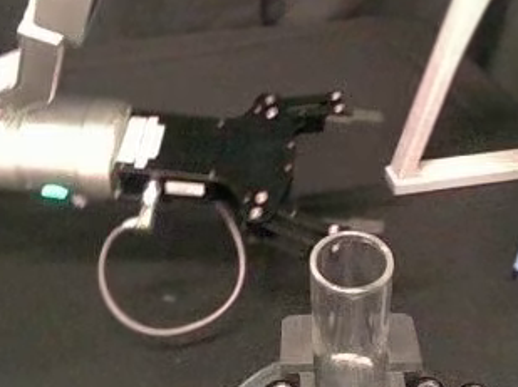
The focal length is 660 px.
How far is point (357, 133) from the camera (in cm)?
60.3
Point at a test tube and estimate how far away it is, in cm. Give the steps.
Pixel: (352, 263)
Edges: (314, 350), (386, 350)
Span in pixels = 386 − 314 = 72 px
Physical span ≈ 1.5 cm
Depth = focal length × physical span ÷ span in pixels = 660 × 1.5 ÷ 72 = 13.8 cm
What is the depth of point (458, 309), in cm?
43.2
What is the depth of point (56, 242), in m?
0.48
